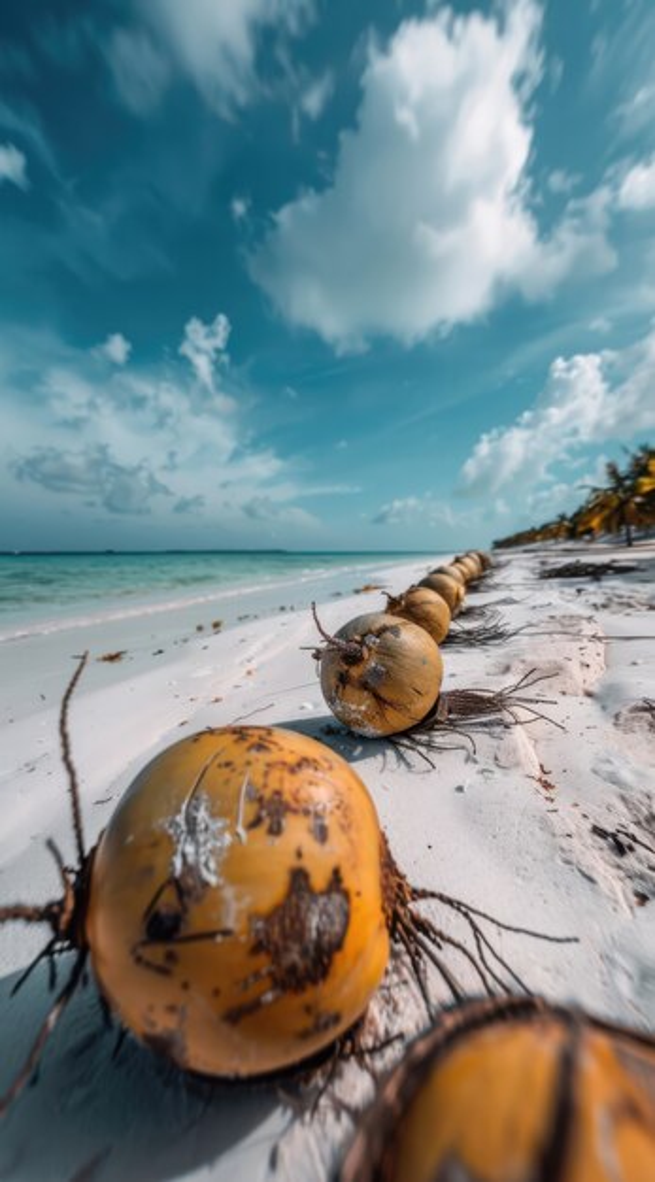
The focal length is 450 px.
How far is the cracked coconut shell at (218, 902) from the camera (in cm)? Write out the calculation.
Opposite edges: (236, 726), (236, 1077)
Actual size ≈ 21.7 cm
Apparent size = 1077 - 726 = 351 px
Distance from the camera = focal length * actual size / apparent size = 450 * 21.7 / 351 = 27.8 cm
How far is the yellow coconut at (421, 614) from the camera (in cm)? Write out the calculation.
Opposite edges: (386, 593), (448, 633)
Actual size ≈ 20.0 cm
Apparent size = sqrt((448 - 386)^2 + (633 - 593)^2) = 74 px
Distance from the camera = focal length * actual size / apparent size = 450 * 20.0 / 74 = 121.6 cm
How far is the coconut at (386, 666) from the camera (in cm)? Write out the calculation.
Opposite edges: (318, 673), (443, 673)
Actual size ≈ 19.8 cm
Apparent size = 443 - 318 = 125 px
Distance from the camera = focal length * actual size / apparent size = 450 * 19.8 / 125 = 71.3 cm
